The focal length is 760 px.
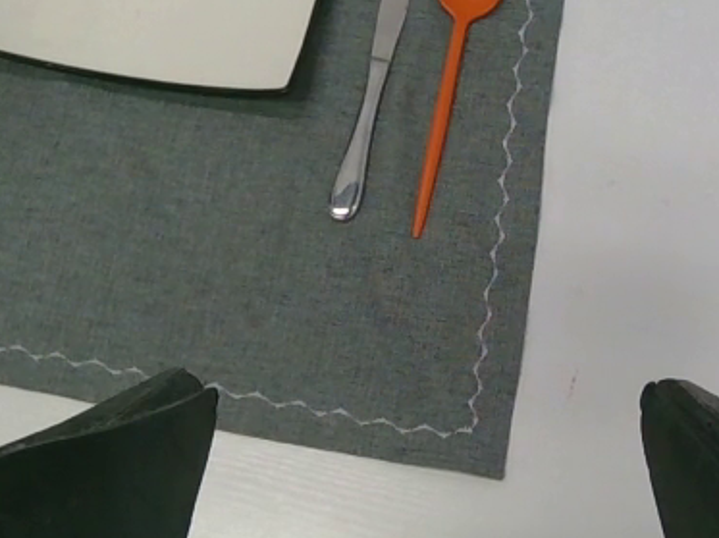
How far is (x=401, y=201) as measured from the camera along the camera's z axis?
42.3 cm

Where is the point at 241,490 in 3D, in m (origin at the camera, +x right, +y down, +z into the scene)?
(-0.060, 0.116, 0.399)

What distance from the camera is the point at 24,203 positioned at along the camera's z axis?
448 millimetres

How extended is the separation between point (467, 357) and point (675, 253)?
128mm

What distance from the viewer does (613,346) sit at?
1.289 feet

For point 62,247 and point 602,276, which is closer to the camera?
point 602,276

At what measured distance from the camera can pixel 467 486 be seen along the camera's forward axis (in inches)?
15.19

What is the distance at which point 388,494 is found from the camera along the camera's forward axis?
389mm

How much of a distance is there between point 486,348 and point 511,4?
0.20 m

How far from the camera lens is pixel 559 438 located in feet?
1.26

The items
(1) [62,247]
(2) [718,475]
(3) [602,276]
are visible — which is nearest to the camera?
(2) [718,475]

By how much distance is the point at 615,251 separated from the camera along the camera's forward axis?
1.325 feet

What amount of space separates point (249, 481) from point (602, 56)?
12.11 inches

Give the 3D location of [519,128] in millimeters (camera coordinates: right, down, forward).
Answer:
(91, -80, 425)

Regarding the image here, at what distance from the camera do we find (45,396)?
422 millimetres

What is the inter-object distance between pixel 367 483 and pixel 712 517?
29.8 centimetres

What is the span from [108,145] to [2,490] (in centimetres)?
38.7

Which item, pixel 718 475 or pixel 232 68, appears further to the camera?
pixel 232 68

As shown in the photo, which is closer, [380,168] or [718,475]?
[718,475]

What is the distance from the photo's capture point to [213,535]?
39.6cm

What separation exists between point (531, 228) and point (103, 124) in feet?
0.83

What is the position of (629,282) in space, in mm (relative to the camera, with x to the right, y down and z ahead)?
(147, 7, 399)

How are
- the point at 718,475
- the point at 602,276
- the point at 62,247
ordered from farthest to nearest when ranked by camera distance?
1. the point at 62,247
2. the point at 602,276
3. the point at 718,475
